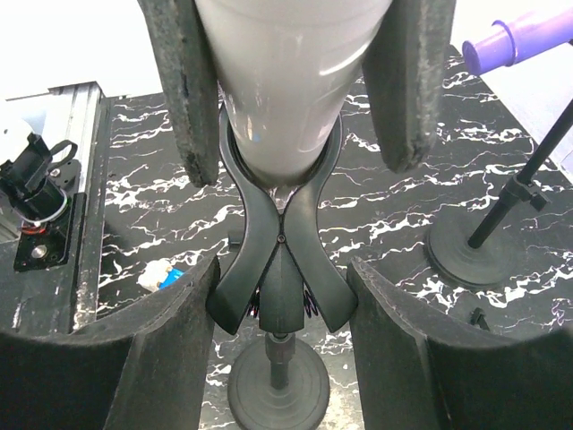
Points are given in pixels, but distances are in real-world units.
A straight line from the point at (x=552, y=97) to the point at (x=437, y=295) would be 37.4 cm long.
In this image, the depth of the point at (x=437, y=295) is roughly 44.0 cm.
Going straight from the point at (x=176, y=381) to the point at (x=288, y=190) covers 10.2 cm.
As far as I can tell, the point at (x=176, y=381) is 3.0 cm from the camera.
Of the point at (x=361, y=105) and the point at (x=517, y=231), nearest the camera position is the point at (x=517, y=231).
From the lens, the point at (x=552, y=97) is about 53.8 cm away.
The point at (x=497, y=219) has a depth from the camera of 39.8 cm.
The point at (x=288, y=190) lies at roughly 12.9 cm from the camera.
